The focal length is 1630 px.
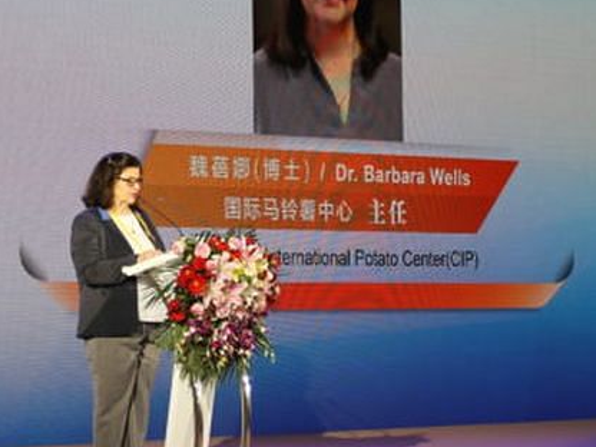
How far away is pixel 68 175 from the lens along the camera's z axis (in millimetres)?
8181

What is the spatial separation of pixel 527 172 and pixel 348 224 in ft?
4.26

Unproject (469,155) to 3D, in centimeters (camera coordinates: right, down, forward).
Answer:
(98, -39, 945)

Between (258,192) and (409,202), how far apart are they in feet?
3.17

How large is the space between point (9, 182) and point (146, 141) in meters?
0.78

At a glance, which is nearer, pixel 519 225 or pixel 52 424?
pixel 52 424

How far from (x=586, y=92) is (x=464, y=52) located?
0.90 meters

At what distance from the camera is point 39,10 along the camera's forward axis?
814 centimetres

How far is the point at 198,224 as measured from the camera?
28.0ft

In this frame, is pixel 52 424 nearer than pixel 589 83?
Yes

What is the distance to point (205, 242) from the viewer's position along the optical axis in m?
5.70

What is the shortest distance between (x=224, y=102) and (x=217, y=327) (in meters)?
3.13

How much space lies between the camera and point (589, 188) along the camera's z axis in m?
9.89

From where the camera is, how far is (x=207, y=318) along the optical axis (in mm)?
5689

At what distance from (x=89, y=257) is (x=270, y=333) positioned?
9.39 feet

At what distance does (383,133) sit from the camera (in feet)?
30.0

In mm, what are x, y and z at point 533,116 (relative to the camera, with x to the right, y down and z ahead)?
(1390, -631, 9721)

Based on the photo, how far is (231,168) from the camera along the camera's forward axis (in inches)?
340

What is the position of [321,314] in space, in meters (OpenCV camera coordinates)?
(0.13, 0.50, 8.92)

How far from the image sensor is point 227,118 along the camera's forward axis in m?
8.67
